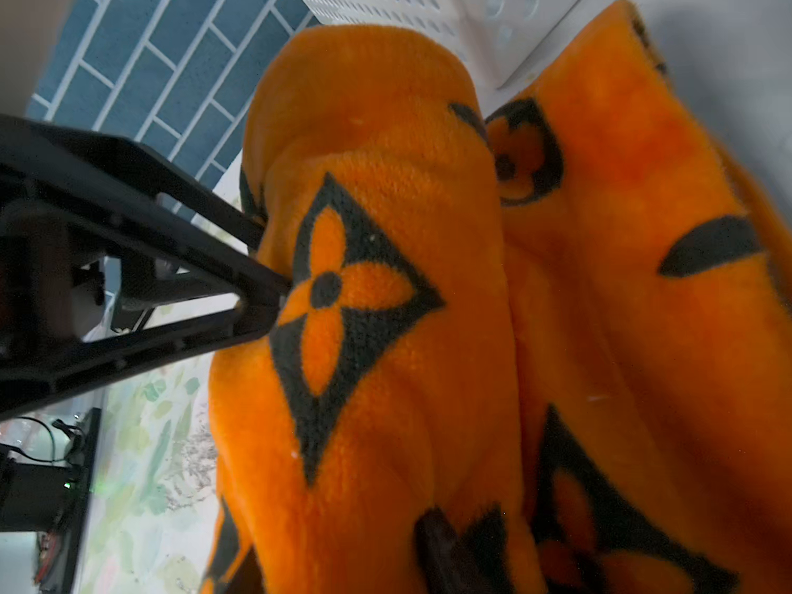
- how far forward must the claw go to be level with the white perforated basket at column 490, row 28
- 145 mm
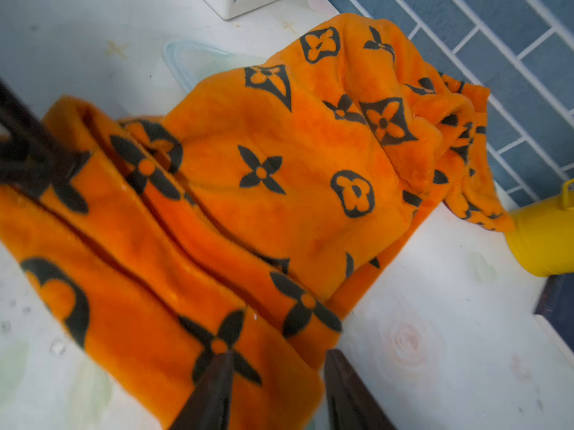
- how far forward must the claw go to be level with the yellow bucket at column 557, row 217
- 199 mm
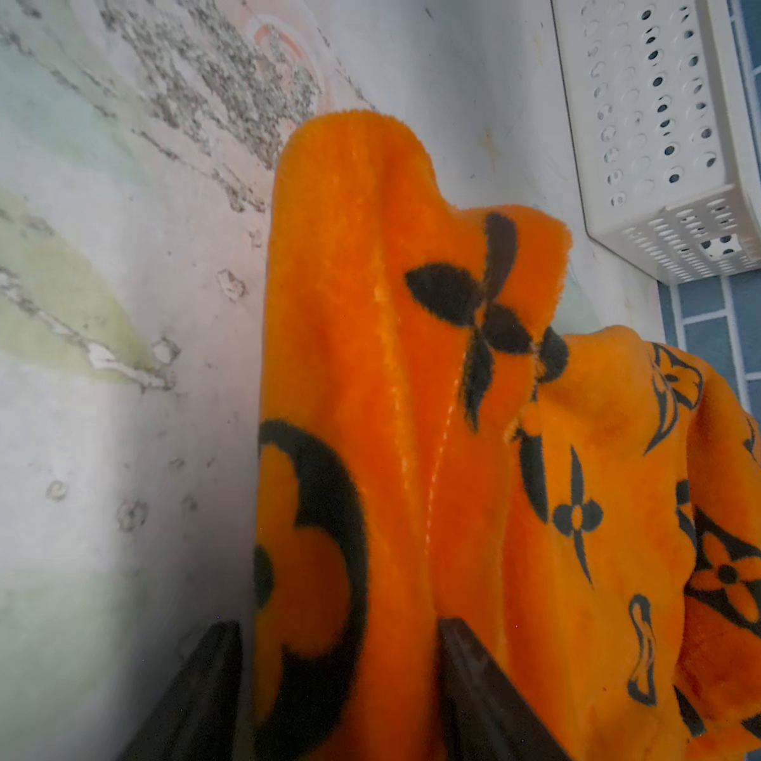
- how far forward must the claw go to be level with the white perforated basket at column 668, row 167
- 262 mm
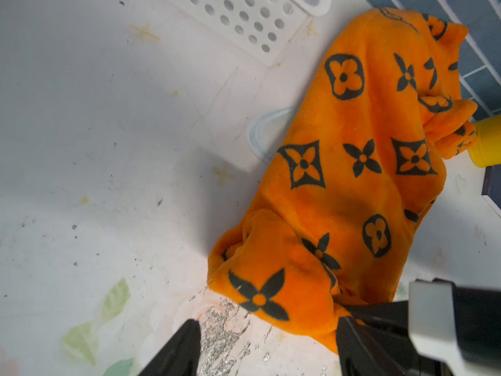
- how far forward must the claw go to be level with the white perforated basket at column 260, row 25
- 178 mm
